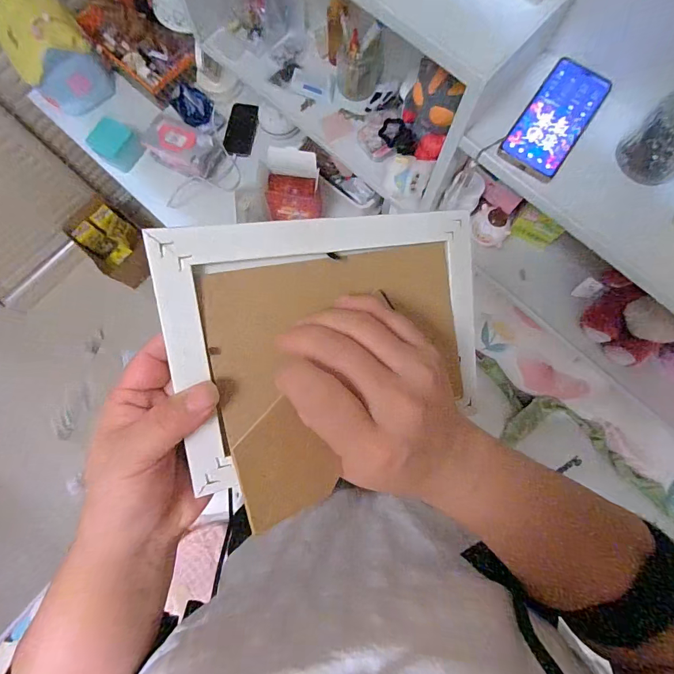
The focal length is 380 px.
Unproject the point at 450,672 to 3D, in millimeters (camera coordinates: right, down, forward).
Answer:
(46, 138, 157)

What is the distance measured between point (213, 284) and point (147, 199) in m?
1.217

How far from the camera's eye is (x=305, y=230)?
8.37 inches

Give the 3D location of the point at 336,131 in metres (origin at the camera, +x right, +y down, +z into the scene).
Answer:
(-0.002, -0.448, 0.831)

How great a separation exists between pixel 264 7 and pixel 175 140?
1.398 feet

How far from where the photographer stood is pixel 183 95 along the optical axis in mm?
1195

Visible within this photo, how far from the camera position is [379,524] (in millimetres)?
301

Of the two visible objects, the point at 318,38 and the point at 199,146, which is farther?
the point at 199,146

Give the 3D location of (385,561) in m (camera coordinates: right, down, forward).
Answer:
(0.032, 0.147, 0.249)

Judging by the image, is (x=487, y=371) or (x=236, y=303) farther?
(x=487, y=371)

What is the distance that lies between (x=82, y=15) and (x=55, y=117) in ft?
1.046

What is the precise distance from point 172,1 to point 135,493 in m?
1.183

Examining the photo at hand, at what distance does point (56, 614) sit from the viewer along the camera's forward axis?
0.198 m

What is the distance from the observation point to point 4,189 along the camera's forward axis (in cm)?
161.9

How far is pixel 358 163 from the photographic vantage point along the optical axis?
2.707 feet

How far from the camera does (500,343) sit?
1085 millimetres

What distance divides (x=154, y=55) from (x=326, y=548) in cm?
159.7

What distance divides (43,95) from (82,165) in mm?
699

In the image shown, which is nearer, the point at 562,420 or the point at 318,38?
the point at 318,38

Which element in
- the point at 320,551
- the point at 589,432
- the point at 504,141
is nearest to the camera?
the point at 320,551

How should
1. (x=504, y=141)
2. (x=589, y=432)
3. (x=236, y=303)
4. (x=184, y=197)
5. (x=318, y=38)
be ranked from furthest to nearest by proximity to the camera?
1. (x=184, y=197)
2. (x=589, y=432)
3. (x=318, y=38)
4. (x=504, y=141)
5. (x=236, y=303)

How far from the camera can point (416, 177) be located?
28.15 inches

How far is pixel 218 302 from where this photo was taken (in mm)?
198
